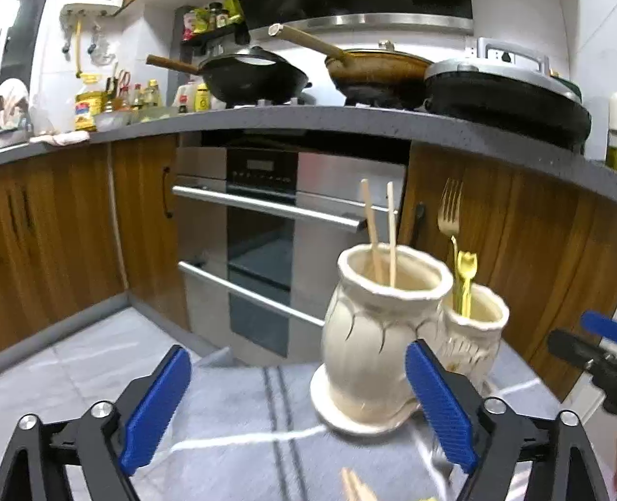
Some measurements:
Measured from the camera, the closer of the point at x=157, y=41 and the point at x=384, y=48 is the point at x=384, y=48.
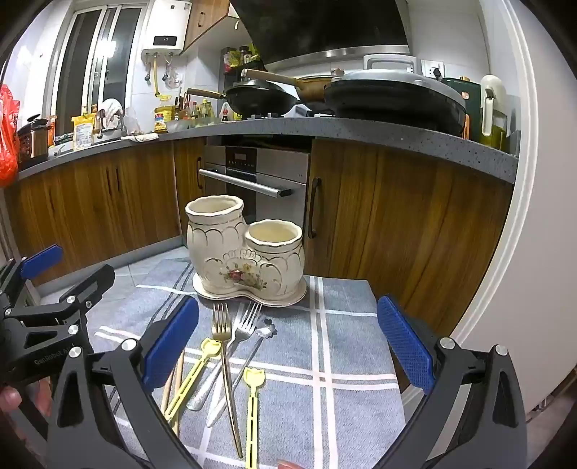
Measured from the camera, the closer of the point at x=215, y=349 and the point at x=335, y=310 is the point at x=215, y=349.
